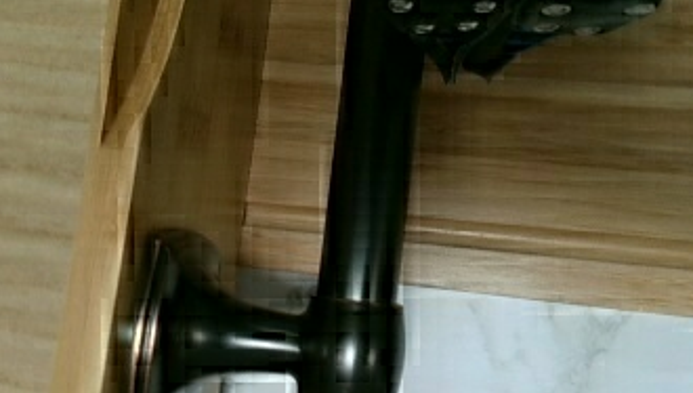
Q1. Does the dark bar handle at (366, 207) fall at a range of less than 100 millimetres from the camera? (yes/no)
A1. no

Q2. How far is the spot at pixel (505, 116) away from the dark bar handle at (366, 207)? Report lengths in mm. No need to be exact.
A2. approx. 81 millimetres

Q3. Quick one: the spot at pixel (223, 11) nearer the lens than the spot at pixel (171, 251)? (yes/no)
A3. no

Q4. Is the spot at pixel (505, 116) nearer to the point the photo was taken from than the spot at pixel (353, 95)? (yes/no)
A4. no

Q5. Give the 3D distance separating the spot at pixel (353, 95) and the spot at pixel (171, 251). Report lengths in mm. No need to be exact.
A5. approx. 63 millimetres

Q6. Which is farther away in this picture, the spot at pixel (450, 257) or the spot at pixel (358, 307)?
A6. the spot at pixel (450, 257)

